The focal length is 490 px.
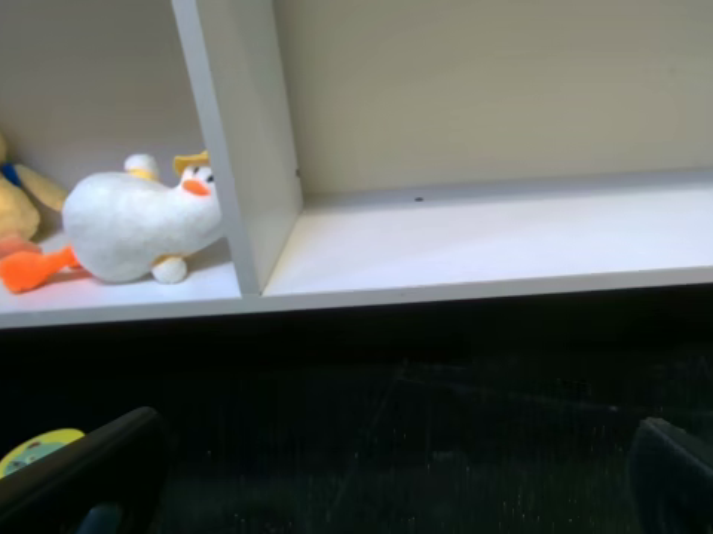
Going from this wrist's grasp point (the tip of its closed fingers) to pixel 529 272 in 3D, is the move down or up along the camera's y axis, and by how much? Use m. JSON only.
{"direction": "up", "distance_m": 0.028}

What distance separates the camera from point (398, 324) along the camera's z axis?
1.425 ft

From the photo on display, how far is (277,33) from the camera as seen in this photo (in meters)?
0.418

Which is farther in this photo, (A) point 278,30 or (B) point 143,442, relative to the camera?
(A) point 278,30

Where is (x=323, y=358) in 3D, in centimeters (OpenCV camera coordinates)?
(-2.6, 7.5, 40.5)

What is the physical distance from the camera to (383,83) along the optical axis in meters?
0.440

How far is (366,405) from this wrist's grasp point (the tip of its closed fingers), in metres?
0.258

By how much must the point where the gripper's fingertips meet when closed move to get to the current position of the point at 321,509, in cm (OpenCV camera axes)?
(-2.8, 10.7, 17.9)

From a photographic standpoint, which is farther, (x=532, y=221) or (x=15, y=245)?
(x=15, y=245)

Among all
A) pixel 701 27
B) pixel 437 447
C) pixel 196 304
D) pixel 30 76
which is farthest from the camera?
pixel 30 76

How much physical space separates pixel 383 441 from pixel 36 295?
260 millimetres

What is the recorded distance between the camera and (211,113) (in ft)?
0.904

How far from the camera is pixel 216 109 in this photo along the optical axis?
0.274 meters

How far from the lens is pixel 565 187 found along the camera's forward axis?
44.0cm

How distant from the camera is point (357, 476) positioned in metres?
0.293

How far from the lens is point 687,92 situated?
16.73 inches

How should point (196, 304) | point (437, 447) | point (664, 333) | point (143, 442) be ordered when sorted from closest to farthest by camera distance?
point (143, 442), point (437, 447), point (196, 304), point (664, 333)

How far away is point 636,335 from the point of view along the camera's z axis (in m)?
0.373

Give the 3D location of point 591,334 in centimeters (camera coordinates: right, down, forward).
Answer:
(19.4, 5.6, 38.4)

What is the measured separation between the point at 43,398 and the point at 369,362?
0.262 m

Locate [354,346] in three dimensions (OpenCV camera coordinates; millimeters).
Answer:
(-1, 67, 414)

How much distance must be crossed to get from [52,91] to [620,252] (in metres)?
0.488

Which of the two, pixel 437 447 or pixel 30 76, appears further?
pixel 30 76

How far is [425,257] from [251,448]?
6.89 inches

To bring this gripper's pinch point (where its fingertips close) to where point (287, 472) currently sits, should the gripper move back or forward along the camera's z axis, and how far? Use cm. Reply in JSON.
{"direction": "forward", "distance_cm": 20.6}

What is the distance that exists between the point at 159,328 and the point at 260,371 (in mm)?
139

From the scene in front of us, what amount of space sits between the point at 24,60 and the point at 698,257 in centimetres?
55.5
